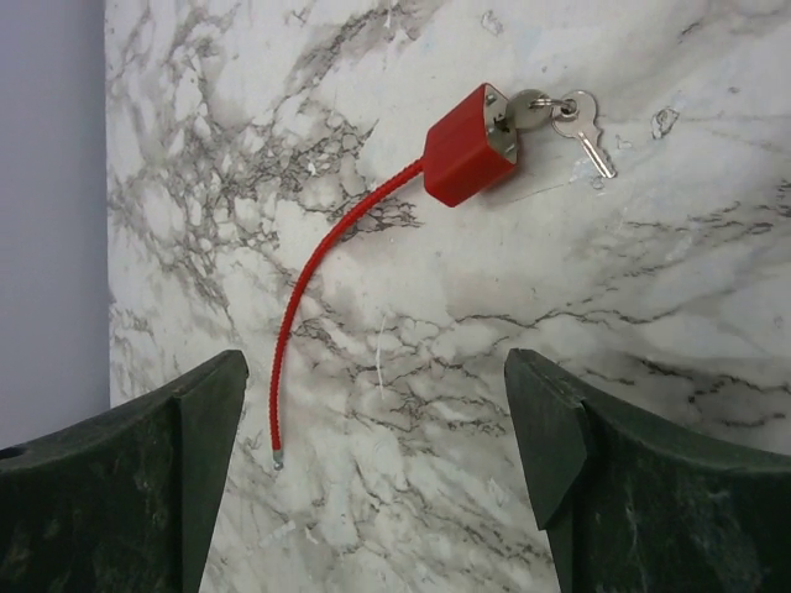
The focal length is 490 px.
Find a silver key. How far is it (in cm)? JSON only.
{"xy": [575, 122], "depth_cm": 16.2}
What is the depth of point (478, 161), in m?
0.16
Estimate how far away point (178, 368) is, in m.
0.45
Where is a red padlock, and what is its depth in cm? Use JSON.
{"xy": [471, 151], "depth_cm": 16.2}
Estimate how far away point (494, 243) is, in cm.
18.8
